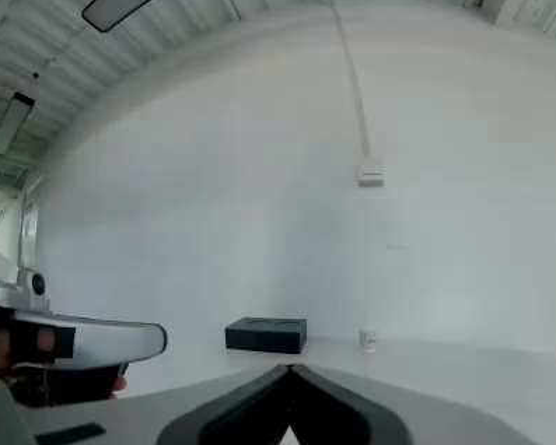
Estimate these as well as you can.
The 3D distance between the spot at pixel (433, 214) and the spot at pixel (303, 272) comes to 499 mm.
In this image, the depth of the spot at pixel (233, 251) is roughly 806 mm.
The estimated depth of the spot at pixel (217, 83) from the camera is 1005 mm.
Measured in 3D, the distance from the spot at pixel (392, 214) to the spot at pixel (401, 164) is 191 mm.
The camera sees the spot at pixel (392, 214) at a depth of 667 mm.
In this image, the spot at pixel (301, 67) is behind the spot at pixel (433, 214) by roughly 255 mm.
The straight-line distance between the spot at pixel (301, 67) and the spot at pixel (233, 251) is 872 mm.
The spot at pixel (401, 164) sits 690 mm from the camera.
